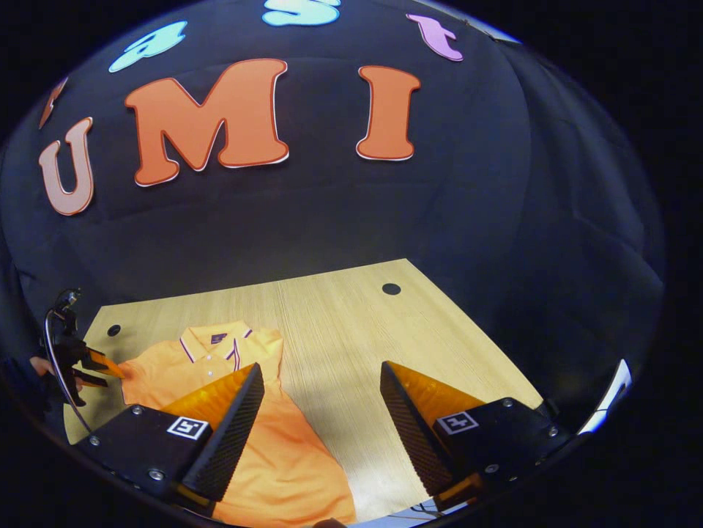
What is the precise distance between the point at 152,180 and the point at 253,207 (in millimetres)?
255

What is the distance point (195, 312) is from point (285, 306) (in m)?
0.247

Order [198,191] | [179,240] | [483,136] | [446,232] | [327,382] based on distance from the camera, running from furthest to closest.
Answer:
1. [446,232]
2. [483,136]
3. [179,240]
4. [198,191]
5. [327,382]

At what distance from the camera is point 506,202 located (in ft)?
2.455

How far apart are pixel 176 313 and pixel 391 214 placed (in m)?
0.670

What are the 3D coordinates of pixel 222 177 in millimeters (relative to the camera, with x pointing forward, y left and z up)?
(415, 267, 214)

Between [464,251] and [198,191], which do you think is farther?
[464,251]

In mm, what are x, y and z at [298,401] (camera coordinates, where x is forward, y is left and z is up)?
(324, 79, -261)

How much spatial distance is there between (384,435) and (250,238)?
55.7 cm

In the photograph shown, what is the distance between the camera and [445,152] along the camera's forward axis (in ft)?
1.834

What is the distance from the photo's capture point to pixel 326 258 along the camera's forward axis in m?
0.666

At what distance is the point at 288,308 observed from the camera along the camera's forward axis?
1.802 ft

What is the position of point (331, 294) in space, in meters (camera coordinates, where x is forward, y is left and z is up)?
(0.610, 0.052, -0.090)

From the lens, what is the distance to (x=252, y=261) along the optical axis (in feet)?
1.920

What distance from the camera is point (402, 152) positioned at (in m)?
0.522

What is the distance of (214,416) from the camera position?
2.74 inches

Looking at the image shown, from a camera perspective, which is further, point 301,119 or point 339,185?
point 339,185

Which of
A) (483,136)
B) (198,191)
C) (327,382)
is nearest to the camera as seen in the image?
(327,382)

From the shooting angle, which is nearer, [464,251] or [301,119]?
[301,119]

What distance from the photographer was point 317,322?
20.12 inches

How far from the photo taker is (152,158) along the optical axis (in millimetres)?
307

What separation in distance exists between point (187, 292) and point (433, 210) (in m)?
0.792

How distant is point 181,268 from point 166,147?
0.366 m
